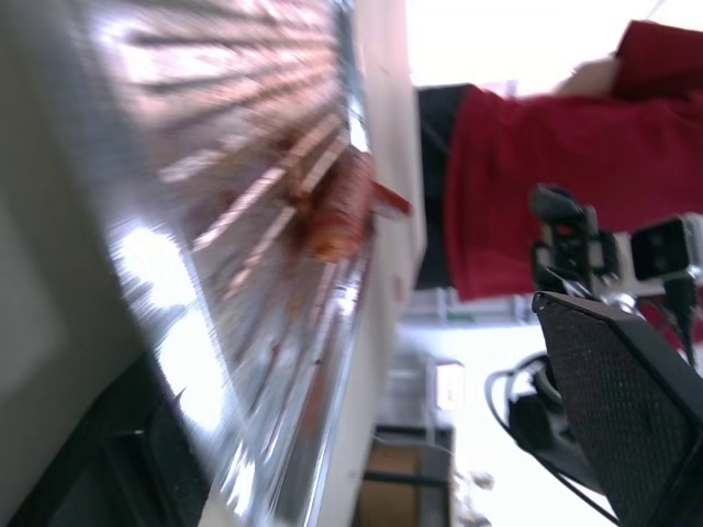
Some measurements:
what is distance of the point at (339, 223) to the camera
14.9 centimetres.
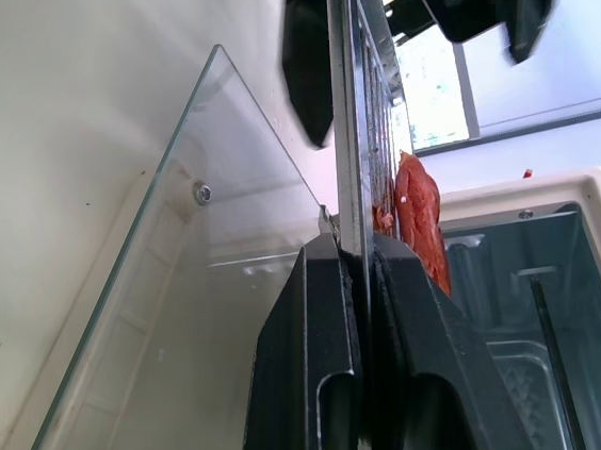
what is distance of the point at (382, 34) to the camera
16.5 centimetres.
